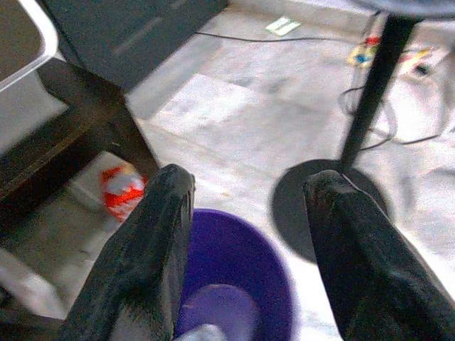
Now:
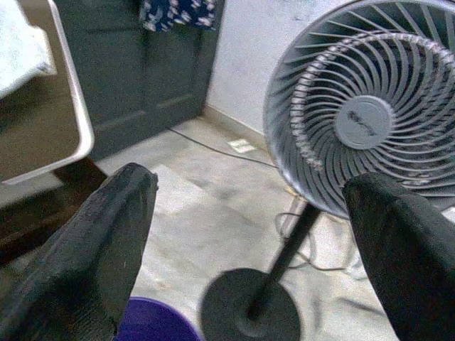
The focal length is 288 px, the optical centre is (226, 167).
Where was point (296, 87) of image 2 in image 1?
out of view
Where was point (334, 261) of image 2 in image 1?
[422, 130]
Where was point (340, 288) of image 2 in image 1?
[435, 158]
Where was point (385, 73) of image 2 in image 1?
out of view
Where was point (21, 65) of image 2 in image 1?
out of view
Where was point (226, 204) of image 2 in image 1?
[277, 97]
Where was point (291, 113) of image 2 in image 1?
out of view
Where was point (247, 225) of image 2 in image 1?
[306, 114]
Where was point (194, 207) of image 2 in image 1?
[242, 109]
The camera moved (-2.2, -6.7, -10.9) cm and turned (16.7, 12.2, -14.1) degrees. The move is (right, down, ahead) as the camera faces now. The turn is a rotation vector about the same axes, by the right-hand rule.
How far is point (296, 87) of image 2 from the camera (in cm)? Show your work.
Match in image 1: out of view, so can't triangulate
Depth ≈ 37.2 cm
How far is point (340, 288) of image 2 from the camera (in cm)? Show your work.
Match in image 1: (435, 158)
Lens distortion: small
With the camera's turn undone = (435, 158) rotated by (-16.7, -12.2, 14.1) degrees = (348, 281)
Disparity in x = 348 − 340 = 8 px, too small to triangulate
Depth ≈ 91.9 cm
